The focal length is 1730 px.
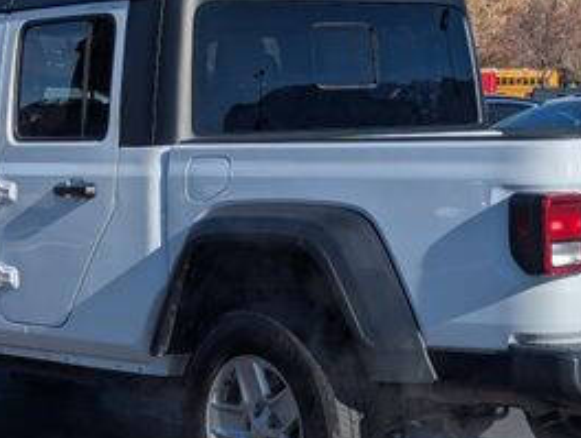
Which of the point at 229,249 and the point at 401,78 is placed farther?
the point at 401,78

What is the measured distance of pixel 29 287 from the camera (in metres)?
6.94

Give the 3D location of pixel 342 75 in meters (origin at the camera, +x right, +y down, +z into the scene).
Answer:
(0.21, -0.59, 7.06)

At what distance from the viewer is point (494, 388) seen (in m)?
5.48

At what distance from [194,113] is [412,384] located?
4.94ft

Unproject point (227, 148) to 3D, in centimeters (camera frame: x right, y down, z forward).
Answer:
(-22, -25, 616)

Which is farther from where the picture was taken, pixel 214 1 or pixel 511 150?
pixel 214 1

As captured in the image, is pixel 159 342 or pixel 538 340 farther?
pixel 159 342

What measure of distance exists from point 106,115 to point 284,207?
113 centimetres

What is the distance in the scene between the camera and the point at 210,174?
621cm

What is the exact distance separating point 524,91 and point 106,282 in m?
39.4

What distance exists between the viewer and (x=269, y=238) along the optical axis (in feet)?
19.2

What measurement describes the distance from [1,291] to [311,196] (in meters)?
1.81

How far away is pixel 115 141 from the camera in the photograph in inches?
259

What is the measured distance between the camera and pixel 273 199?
5938 millimetres

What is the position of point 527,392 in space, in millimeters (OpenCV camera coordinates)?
(738, 542, 5400)

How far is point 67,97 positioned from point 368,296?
1881 mm

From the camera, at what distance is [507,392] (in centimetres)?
546

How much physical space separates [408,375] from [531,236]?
65cm

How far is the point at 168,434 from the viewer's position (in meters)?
8.21

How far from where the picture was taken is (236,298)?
6254 mm
